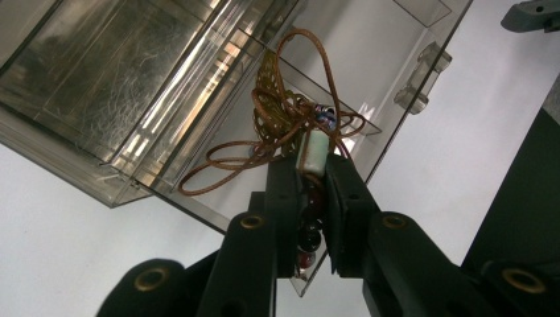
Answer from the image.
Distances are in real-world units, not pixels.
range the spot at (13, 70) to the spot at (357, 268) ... 127 mm
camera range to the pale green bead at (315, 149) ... 99 mm
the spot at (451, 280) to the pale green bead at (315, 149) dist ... 56 mm
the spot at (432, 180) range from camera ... 229 mm
